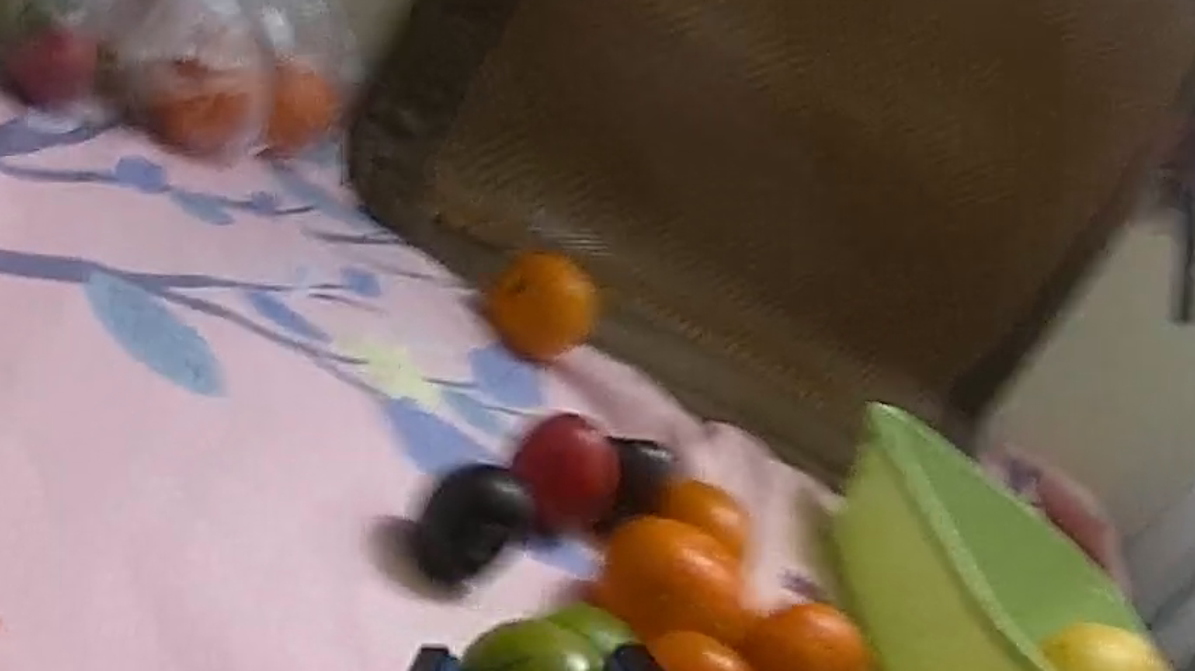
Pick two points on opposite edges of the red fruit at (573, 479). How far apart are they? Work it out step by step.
Actual size ≈ 2.9 cm
Edges: (545, 420), (594, 521)
Apparent size = sqrt((594 - 545)^2 + (521 - 420)^2) = 112 px
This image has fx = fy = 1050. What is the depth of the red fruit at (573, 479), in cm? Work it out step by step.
Distance from the camera = focal length * actual size / apparent size = 1050 * 2.9 / 112 = 27.2 cm
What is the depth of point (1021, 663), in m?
0.276
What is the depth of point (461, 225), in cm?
40.9
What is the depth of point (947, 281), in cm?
50.0
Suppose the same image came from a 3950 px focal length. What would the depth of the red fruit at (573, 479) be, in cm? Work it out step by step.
Distance from the camera = focal length * actual size / apparent size = 3950 * 2.9 / 112 = 102.3 cm
